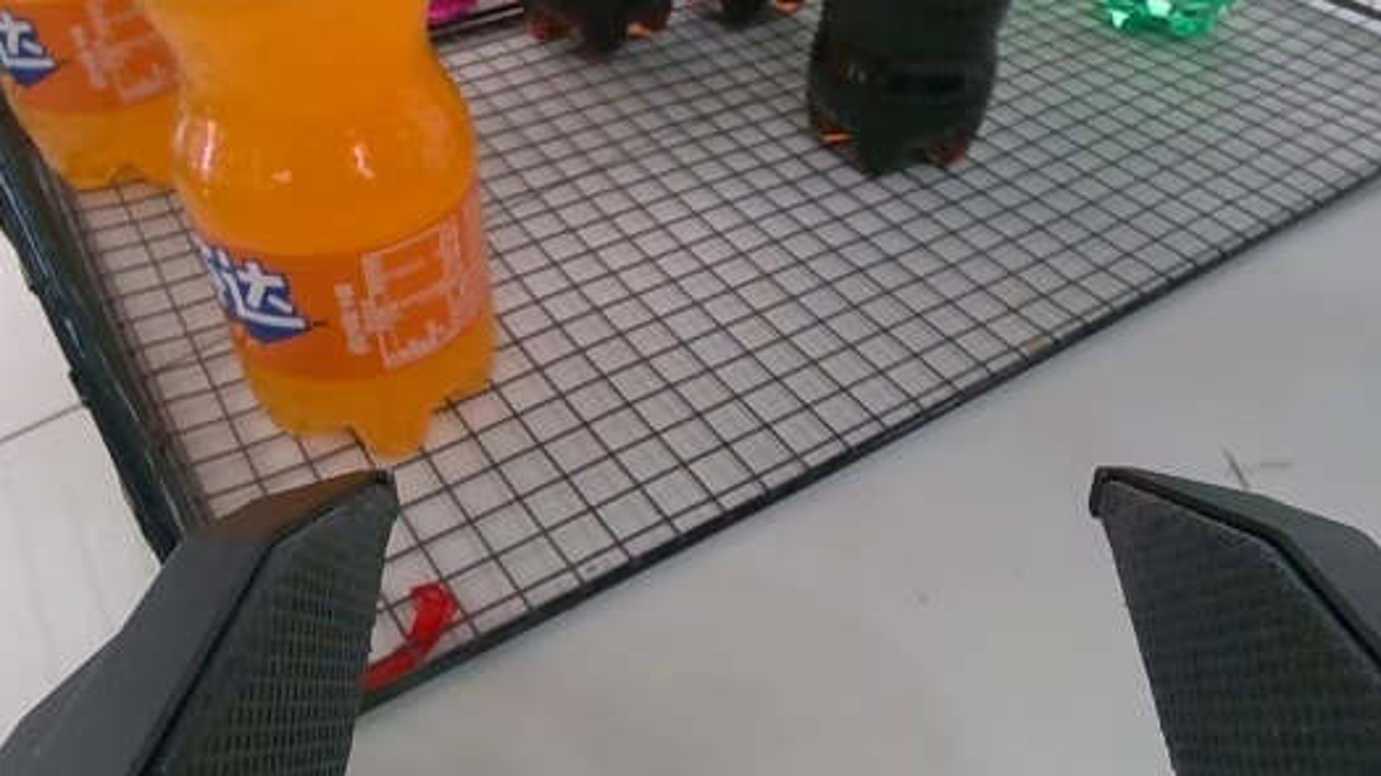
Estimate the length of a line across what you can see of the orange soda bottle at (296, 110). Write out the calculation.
True span ≈ 5.5 cm
Edge pixels: (175, 130), (455, 84)
Span in pixels = √((455 - 175)² + (130 - 84)²) = 284 px
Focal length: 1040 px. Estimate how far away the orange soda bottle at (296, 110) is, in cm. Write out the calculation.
Depth = focal length × true span / span in pixels = 1040 × 5.5 / 284 = 20.1 cm
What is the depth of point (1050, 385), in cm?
27.0
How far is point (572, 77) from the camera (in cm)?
38.8
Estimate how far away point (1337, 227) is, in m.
0.325
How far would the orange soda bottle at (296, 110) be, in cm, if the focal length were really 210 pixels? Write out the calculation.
Depth = focal length × true span / span in pixels = 210 × 5.5 / 284 = 4.1 cm
